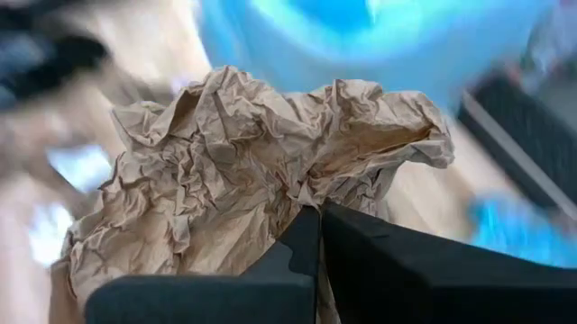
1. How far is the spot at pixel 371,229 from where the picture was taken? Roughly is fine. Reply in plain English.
From the viewpoint of this photo, the spot at pixel 371,229 is 7cm away.
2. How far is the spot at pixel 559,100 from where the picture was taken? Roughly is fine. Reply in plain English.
From the viewpoint of this photo, the spot at pixel 559,100 is 123cm away.
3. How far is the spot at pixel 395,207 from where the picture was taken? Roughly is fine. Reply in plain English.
From the viewpoint of this photo, the spot at pixel 395,207 is 40cm away.
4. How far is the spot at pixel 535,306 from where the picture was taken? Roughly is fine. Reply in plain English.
From the viewpoint of this photo, the spot at pixel 535,306 is 3cm away.
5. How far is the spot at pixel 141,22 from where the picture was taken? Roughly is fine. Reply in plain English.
From the viewpoint of this photo, the spot at pixel 141,22 is 53cm away.
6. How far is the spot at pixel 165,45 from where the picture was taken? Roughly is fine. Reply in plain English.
From the viewpoint of this photo, the spot at pixel 165,45 is 51cm away.
